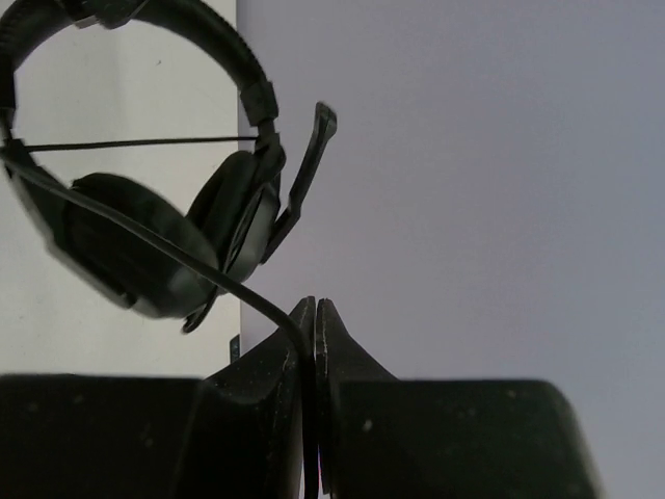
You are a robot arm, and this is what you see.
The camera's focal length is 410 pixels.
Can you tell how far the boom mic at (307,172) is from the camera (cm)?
That's 25.4 cm.
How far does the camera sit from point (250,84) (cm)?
Point (250,84) sits about 27.2 cm away.
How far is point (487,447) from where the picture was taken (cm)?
3.0 cm, roughly.
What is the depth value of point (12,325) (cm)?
About 41.2 cm.
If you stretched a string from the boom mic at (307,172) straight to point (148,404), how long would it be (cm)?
It's about 23.1 cm.
